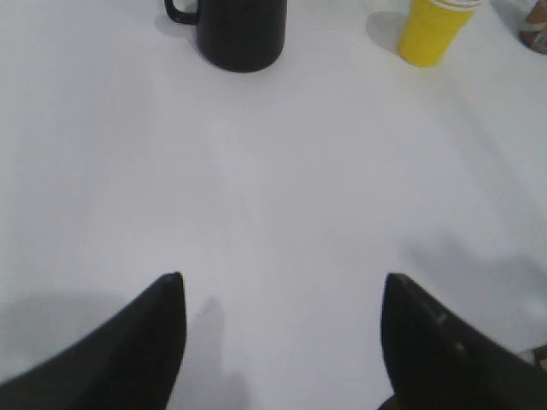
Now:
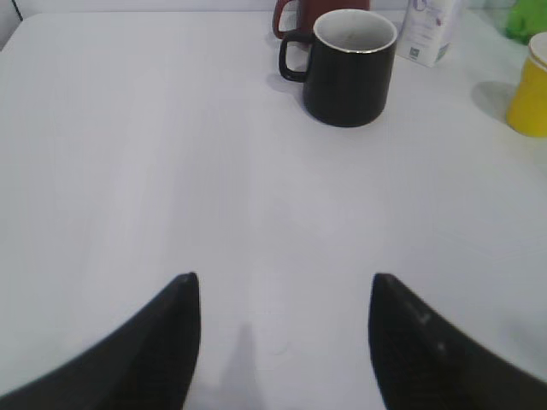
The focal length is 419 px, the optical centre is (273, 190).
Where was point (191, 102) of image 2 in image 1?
[70, 57]
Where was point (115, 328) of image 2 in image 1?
[25, 323]
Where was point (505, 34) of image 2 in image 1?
out of view
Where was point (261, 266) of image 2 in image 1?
[177, 232]
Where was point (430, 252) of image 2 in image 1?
[338, 193]
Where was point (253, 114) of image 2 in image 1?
[145, 65]
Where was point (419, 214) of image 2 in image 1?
[325, 157]
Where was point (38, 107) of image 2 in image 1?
out of view
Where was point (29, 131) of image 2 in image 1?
out of view
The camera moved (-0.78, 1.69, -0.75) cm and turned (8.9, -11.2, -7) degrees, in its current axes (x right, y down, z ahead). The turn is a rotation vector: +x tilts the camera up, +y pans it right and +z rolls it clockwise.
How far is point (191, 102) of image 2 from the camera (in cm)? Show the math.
Same point in image 1: (70, 57)
Lens distortion: small
Without the rotation = (70, 57) rotated by (-8.9, 11.2, 7) degrees = (181, 116)
Disparity in y = 116 − 102 = 14 px
Pixels from centre = 116 − 190 = -74 px
Depth = (focal length × move down − pixels from centre × move ahead) / disparity = (419 × 1.69 − (-74) × (-0.75)) / 14 = (708.11 − 55.5) / 14 = 652.61 / 14 = 46.6 cm
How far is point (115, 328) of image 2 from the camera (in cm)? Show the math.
Same point in image 1: (25, 323)
Lens distortion: small
Without the rotation = (25, 323) rotated by (-8.9, 11.2, 7) degrees = (98, 356)
Disparity in y = 356 − 328 = 28 px
Pixels from centre = 356 − 190 = 166 px
Depth = (focal length × move down − pixels from centre × move ahead) / disparity = (419 × 1.69 − 166 × (-0.75)) / 28 = (708.11 − (-124.5)) / 28 = 832.61 / 28 = 29.7 cm
